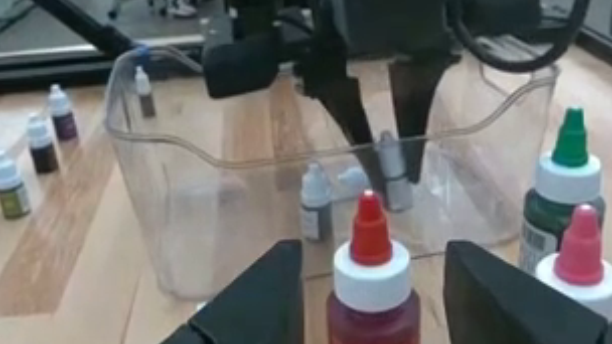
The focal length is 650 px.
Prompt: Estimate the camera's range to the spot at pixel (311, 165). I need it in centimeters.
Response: 32.4

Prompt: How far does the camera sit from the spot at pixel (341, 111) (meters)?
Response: 0.362

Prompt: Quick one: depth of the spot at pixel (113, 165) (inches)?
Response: 20.9

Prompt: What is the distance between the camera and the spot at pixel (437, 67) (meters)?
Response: 0.353

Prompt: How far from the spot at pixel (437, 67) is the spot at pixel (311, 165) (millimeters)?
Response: 92

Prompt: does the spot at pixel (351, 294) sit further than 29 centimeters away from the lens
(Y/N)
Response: N

